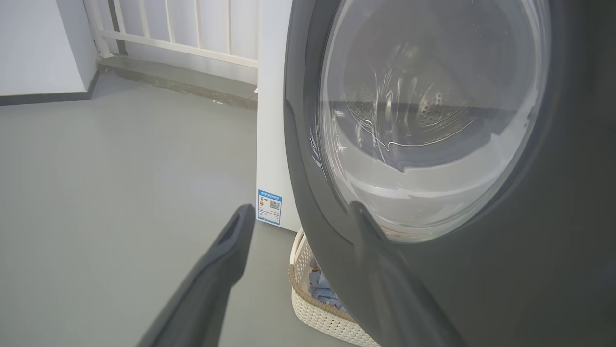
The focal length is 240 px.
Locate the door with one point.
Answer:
(530, 265)

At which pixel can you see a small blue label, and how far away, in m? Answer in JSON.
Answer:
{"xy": [269, 206], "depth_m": 0.623}

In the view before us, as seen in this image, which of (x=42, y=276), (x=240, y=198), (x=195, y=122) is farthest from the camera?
(x=195, y=122)

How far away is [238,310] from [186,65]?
4.604ft

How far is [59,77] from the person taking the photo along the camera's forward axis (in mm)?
1059

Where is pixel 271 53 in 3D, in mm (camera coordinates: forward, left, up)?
(418, 60, 205)

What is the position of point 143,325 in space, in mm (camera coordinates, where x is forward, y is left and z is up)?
(439, 306, -295)

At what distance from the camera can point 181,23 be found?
1.190m

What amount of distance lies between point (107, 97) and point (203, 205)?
968 mm

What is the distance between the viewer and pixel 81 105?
1071 millimetres

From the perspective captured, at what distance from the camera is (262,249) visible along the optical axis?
613 mm

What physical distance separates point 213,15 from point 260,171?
1012 millimetres

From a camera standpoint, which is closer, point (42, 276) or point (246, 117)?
point (42, 276)

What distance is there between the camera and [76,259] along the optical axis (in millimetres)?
515

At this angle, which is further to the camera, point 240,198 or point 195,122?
point 195,122

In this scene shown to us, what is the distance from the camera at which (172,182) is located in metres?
0.756

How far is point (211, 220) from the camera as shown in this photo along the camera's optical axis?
66.0cm

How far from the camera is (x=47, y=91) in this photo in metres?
1.071

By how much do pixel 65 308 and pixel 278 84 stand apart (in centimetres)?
59.4
